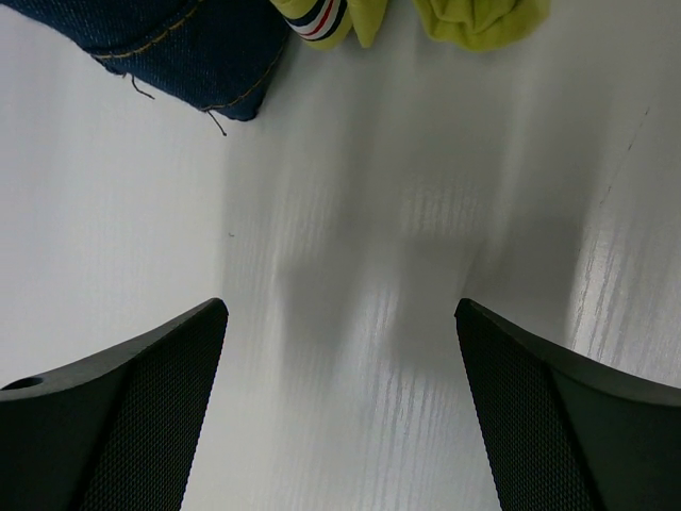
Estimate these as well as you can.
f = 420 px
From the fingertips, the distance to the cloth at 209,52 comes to 9.0 cm.
